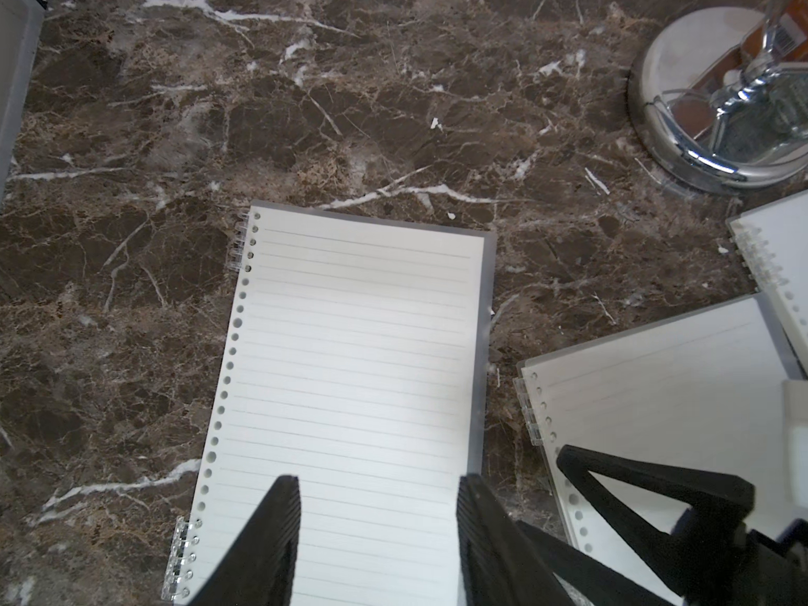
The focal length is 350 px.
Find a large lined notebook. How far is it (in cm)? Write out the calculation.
Position in the image: (351, 390)
Endpoints: (215, 399), (481, 442)
Size in pixels = √((481 − 215)² + (442 − 399)²) = 269 px
Actual size ≈ 18.8 cm
Depth = focal length × actual size ÷ size in pixels = 350 × 18.8 ÷ 269 = 24.5 cm
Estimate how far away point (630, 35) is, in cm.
30.1
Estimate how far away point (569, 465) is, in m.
0.204
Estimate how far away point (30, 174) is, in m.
0.284
